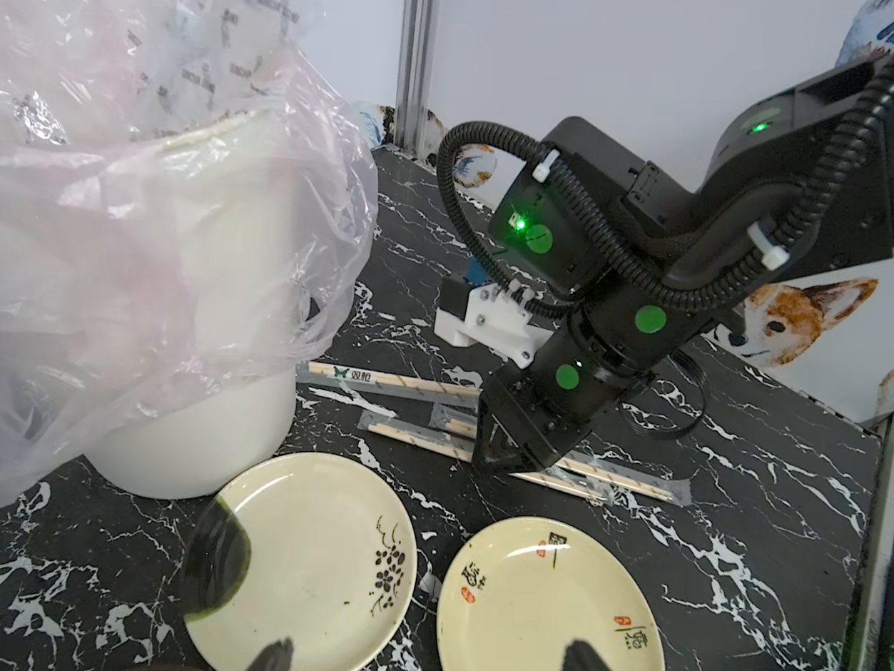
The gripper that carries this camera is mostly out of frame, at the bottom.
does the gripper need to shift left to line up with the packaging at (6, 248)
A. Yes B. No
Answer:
A
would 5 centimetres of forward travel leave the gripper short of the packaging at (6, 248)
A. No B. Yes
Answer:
B
